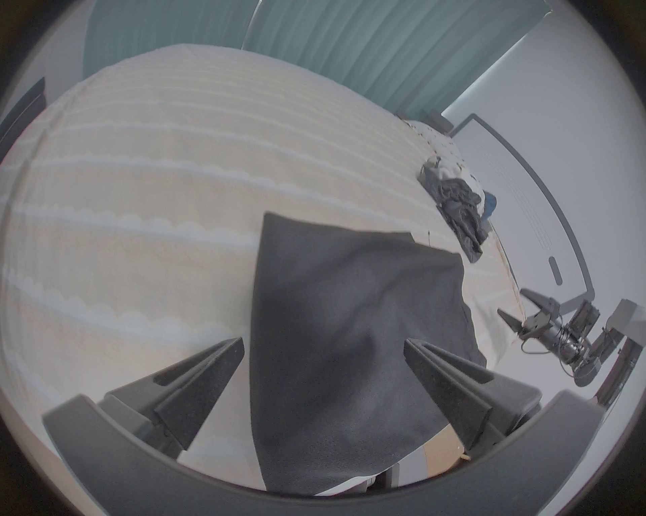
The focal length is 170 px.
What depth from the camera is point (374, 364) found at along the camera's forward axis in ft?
0.41

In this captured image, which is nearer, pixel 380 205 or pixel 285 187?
pixel 285 187

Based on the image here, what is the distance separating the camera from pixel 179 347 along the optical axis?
0.09 meters

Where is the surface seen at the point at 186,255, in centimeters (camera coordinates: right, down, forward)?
(-10.2, -0.2, 11.1)

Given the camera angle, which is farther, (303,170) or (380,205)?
(380,205)

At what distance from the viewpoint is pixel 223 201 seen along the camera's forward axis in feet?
0.47

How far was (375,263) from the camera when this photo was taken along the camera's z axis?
17.4cm

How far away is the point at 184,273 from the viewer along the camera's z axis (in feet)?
0.35

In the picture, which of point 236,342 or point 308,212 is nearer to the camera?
point 236,342

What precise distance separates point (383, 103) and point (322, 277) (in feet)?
5.93

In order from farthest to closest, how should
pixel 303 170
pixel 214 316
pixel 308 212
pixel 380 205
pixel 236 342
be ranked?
pixel 380 205 → pixel 303 170 → pixel 308 212 → pixel 214 316 → pixel 236 342

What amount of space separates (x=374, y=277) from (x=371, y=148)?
0.35 metres

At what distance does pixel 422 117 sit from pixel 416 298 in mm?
1969

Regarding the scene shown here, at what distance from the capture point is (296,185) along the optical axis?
0.638 feet

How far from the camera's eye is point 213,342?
97mm

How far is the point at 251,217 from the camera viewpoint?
0.15 metres

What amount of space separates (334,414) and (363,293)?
0.325 ft

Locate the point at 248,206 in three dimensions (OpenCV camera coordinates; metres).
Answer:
(-0.069, -0.049, 0.154)

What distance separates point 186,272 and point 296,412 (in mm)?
121

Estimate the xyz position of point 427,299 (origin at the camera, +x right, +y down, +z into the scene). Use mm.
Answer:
(132, 51, 197)

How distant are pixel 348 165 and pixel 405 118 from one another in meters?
1.56

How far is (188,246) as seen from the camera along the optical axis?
0.376 ft

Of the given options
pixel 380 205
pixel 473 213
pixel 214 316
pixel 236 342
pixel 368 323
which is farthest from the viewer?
pixel 473 213
